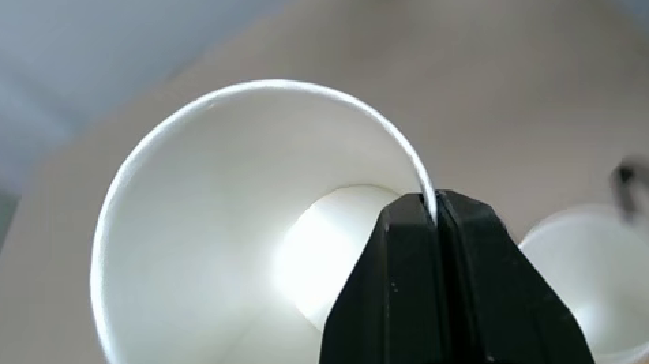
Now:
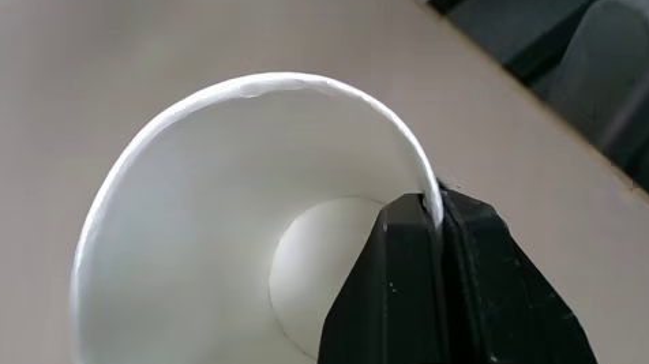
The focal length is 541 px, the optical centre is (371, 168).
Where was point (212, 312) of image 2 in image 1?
hidden
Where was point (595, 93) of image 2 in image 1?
out of view
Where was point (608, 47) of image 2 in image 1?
out of view
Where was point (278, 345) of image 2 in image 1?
hidden
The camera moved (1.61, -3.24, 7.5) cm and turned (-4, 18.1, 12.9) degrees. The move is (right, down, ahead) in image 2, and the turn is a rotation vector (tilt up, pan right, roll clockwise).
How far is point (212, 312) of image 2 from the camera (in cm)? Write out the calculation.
In image 1: hidden, so can't triangulate
Estimated depth ≈ 12.3 cm
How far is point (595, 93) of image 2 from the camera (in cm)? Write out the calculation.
In image 1: out of view, so can't triangulate
Estimated depth ≈ 43.4 cm
